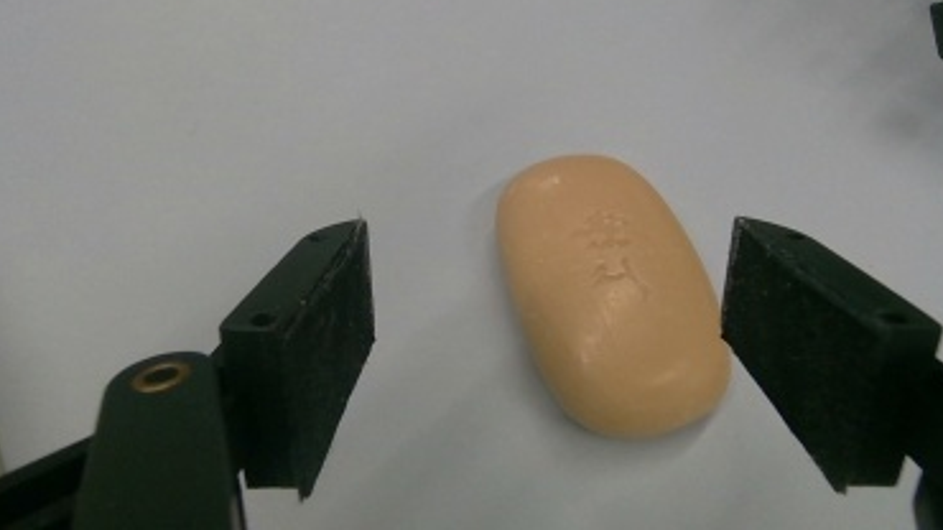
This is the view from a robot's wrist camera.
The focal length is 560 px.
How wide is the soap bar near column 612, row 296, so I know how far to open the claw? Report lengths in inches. Probably around 2.1 inches.
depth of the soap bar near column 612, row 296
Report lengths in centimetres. The camera is 15.2 centimetres from the soap bar near column 612, row 296.
